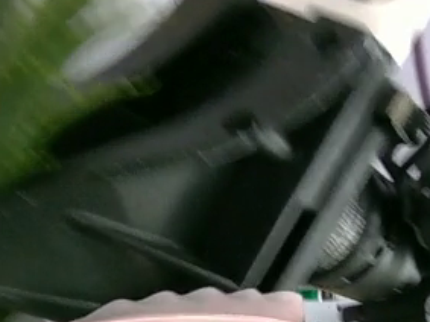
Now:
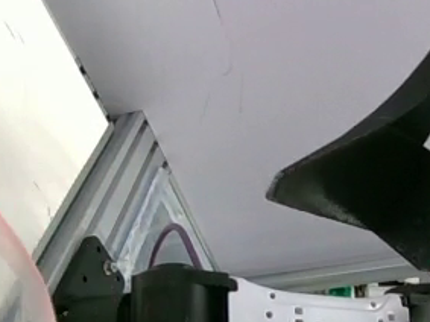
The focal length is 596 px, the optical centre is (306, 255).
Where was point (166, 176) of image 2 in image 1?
hidden
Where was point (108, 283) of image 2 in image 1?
hidden
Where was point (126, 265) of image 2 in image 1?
hidden
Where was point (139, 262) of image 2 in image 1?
hidden
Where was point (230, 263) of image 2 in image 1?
hidden
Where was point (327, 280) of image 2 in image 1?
hidden
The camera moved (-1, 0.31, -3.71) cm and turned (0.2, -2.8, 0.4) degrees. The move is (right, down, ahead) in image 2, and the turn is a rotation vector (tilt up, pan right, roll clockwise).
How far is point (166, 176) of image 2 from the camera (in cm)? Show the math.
In image 1: hidden, so can't triangulate
Depth ~ 76.1 cm
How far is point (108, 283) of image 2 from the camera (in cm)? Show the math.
In image 1: hidden, so can't triangulate
Depth ~ 57.0 cm
